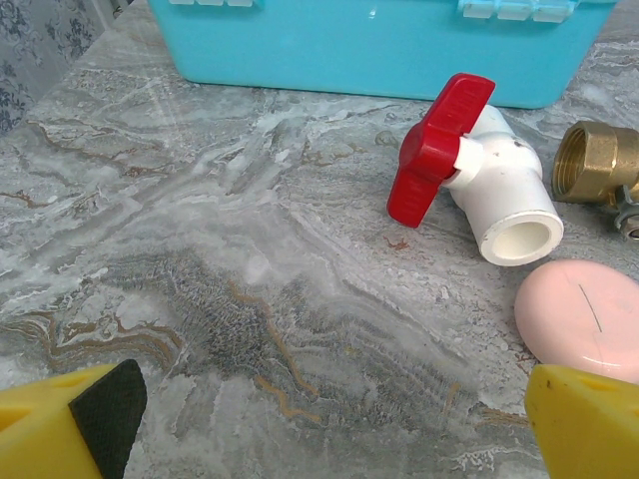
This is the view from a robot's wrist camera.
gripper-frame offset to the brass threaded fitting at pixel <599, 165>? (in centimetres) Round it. Using the gripper's own axes, the move from the fingertips to the brass threaded fitting at pixel <599, 165> is 12 centimetres to the right, 3 centimetres up and 10 centimetres forward.
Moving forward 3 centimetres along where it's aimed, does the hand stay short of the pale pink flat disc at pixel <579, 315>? yes
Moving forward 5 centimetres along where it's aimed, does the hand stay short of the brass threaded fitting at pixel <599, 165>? yes
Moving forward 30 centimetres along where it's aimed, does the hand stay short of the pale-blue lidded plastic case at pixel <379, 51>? no
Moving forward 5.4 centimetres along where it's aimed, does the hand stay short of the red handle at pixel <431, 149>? yes
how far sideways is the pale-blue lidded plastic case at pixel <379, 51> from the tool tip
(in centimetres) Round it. The horizontal offset in the image from the tool tip to the pale-blue lidded plastic case at pixel <379, 51> is 3 centimetres to the right.
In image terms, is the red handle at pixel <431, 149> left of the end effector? no
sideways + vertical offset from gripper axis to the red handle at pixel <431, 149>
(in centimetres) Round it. To center the red handle at pixel <431, 149> on the tool axis, the gripper moves 4 centimetres to the right and 4 centimetres up.
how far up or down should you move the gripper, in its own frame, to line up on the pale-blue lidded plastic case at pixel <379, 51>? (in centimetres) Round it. The gripper's vertical error to the pale-blue lidded plastic case at pixel <379, 51>, expressed in its own frame, is 7 centimetres up.
